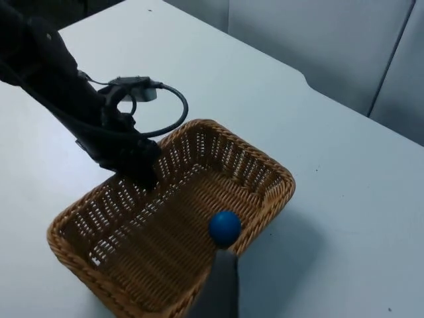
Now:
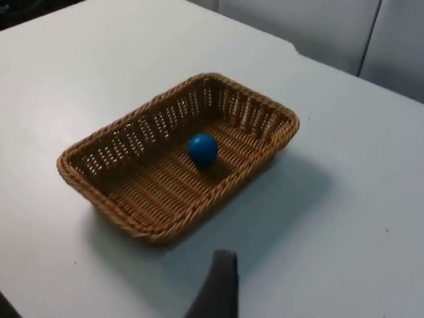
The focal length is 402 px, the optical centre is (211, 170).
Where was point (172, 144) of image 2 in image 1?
[165, 197]
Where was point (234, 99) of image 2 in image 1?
[228, 148]
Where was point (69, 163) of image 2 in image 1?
[61, 234]
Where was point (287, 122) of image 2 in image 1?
[282, 181]
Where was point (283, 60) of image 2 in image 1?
[280, 91]
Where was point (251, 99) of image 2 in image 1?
[246, 152]
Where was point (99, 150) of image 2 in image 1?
[90, 213]
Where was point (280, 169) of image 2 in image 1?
[273, 226]
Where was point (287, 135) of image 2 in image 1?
[283, 199]
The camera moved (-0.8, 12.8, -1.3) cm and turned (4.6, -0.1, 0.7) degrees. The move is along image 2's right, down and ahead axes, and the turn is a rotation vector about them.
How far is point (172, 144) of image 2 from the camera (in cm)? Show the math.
Match in image 1: (165, 197)
Lens distortion: small
Without the rotation = (165, 197) rotated by (-4.6, 0.1, -0.7) degrees = (166, 230)
Shift in y = 230 − 144 = 86 px
Pixels from centre = 230 − 170 = 60 px
Depth = (focal length × move down − pixels from centre × move ahead) ÷ shift = (402 × 12.8 − 60 × (-1.3)) ÷ 86 = (5145.6 − (-78)) ÷ 86 = 5223.6 ÷ 86 = 60.7 cm
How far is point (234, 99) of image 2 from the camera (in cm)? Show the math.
Match in image 1: (228, 148)
Lens distortion: small
Without the rotation = (228, 148) rotated by (-4.6, 0.1, -0.7) degrees = (229, 180)
Shift in y = 180 − 99 = 81 px
Pixels from centre = 180 − 170 = 10 px
Depth = (focal length × move down − pixels from centre × move ahead) ÷ shift = (402 × 12.8 − 10 × (-1.3)) ÷ 81 = (5145.6 − (-13)) ÷ 81 = 5158.6 ÷ 81 = 63.7 cm
